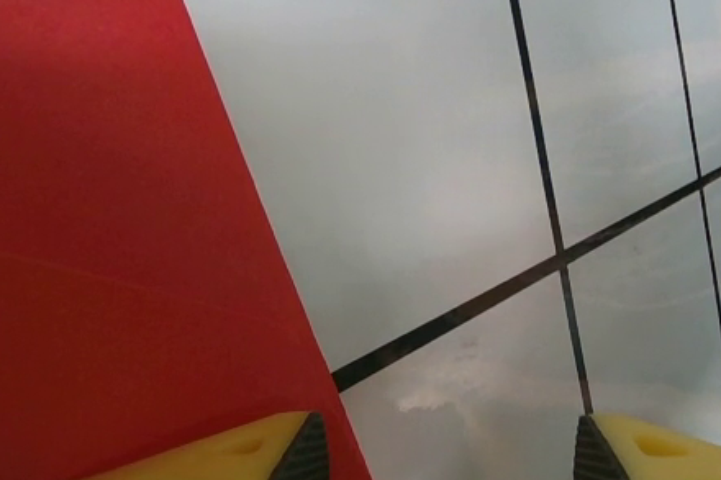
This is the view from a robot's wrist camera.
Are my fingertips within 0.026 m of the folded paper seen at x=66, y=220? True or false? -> False.
